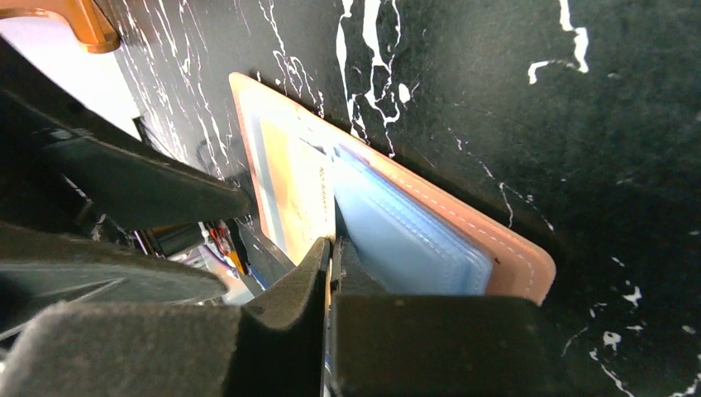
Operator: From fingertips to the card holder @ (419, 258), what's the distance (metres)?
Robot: I'd put it at 0.050 m.
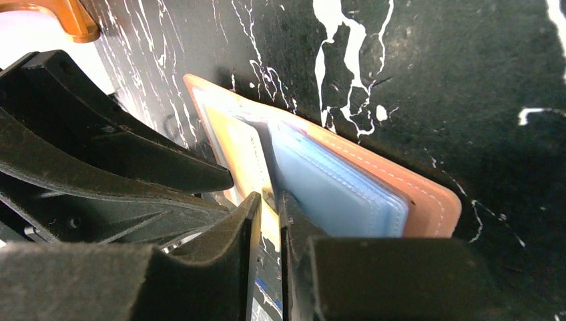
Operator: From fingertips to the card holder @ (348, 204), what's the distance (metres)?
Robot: I'd put it at 0.054 m.
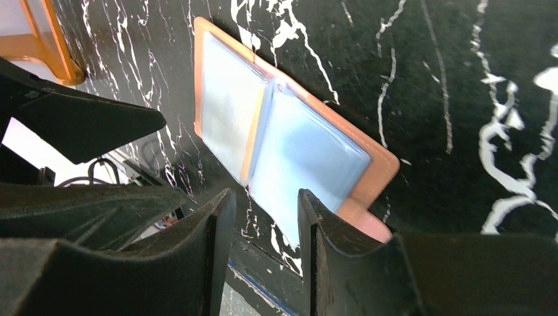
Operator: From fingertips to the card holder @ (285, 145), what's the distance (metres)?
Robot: I'd put it at 0.037 m.
